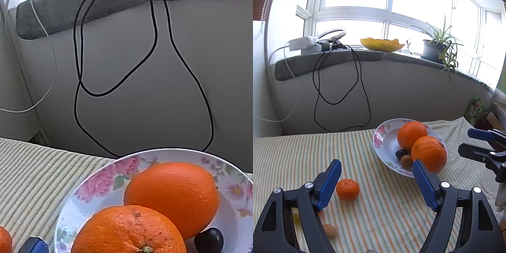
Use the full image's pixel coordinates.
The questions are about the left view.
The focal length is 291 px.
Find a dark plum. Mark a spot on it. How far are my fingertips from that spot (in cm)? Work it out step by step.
Where the fingertips would meet: at (149, 245), depth ≈ 12.9 cm
Dark plum: at (208, 243), depth ≈ 21.7 cm
Forward = object depth − fingertip depth = 21.7 − 12.9 = 8.8 cm
Right of the fingertips ≈ 4.7 cm
Down from the fingertips ≈ 2.4 cm
Distance = √(forward² + right² + down²) = √(8.8² + 4.7² + 2.4²) = 10.3 cm
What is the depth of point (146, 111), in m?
0.537
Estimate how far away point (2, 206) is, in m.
0.314
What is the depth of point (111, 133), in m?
0.608
